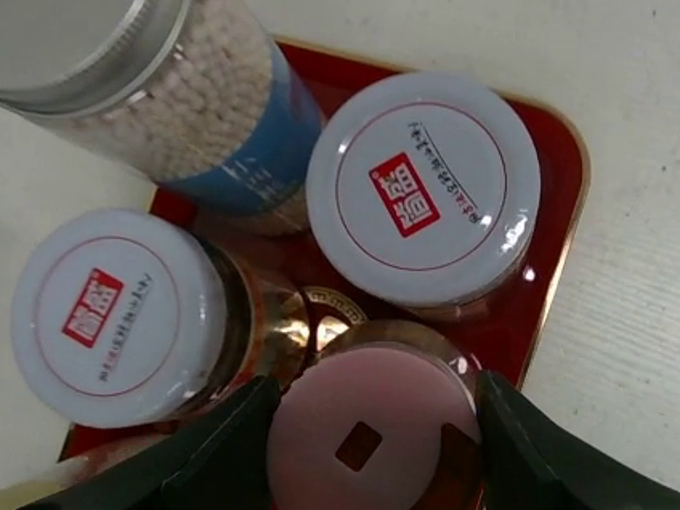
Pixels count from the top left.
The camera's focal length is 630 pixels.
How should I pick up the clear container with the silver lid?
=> Grip it firmly around its body, not just the lid
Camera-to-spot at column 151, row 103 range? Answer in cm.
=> 14.9 cm.
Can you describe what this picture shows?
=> Several lidded jars, including one with a silver lid and small pale pellets inside, are grouped on a red tray on a pale surface, with dark gripper fingers around a pink-lidded one.
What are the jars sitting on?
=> A red tray with a gold rim
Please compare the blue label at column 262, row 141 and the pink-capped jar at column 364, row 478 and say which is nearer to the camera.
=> The pink-capped jar.
